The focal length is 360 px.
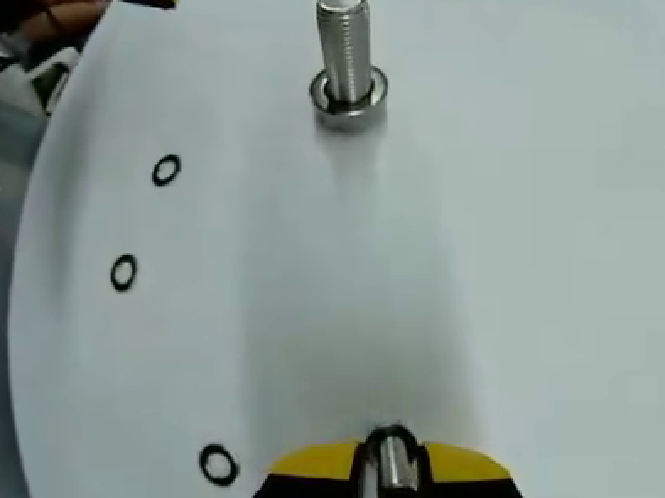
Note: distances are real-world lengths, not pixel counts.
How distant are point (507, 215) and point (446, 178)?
3.2cm

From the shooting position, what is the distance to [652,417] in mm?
103

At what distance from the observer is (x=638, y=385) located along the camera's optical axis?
4.32 inches

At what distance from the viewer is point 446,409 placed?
0.401 ft

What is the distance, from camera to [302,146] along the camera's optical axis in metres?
0.167

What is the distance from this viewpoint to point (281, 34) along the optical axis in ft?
0.658

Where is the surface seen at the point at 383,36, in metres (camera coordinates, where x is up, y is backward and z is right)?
(0.130, -0.189, 0.027)

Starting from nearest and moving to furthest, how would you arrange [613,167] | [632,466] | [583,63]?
[632,466], [613,167], [583,63]

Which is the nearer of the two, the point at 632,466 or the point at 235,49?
the point at 632,466

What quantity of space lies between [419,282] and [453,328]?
0.023 metres

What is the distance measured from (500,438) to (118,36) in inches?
15.88

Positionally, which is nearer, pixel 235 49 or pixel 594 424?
pixel 594 424

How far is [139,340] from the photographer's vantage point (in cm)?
14.8

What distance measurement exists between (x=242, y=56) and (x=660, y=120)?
276 mm

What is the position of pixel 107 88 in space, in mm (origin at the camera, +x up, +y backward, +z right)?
(126, -215, -175)

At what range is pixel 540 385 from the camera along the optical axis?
119mm

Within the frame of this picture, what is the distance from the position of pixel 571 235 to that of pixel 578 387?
6.9 cm

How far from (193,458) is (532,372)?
0.149m

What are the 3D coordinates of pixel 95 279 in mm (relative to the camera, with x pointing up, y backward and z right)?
(-12, -162, -129)

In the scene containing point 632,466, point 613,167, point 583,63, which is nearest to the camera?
point 632,466

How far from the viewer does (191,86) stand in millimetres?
195

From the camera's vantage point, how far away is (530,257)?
136mm
